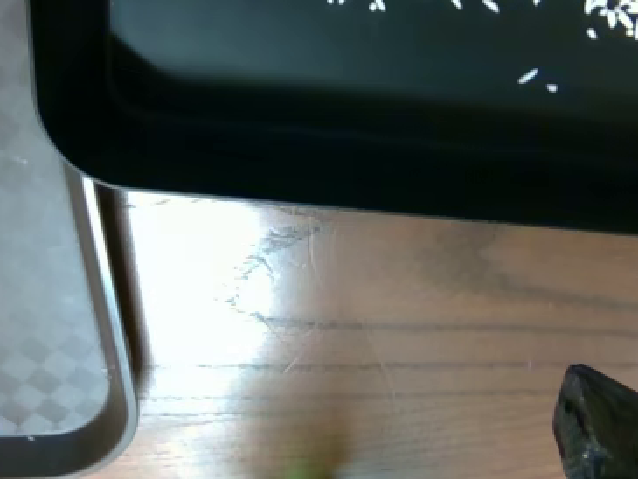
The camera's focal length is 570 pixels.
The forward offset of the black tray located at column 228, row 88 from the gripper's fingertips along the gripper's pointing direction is 5 inches.
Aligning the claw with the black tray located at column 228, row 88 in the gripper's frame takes 1 inch to the left and 1 inch up.
